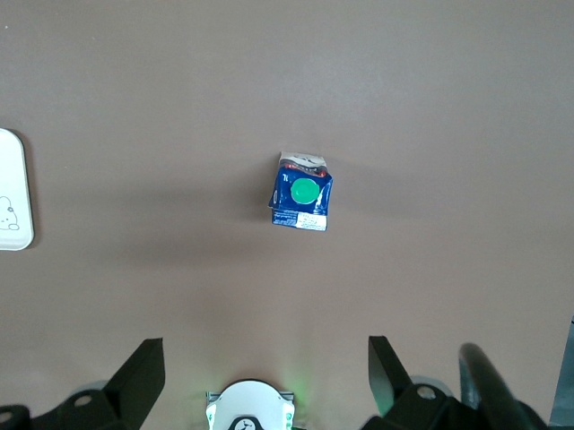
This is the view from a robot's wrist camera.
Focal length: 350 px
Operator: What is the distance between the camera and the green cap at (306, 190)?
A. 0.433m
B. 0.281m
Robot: A
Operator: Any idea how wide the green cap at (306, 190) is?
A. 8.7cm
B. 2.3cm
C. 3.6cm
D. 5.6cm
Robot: C
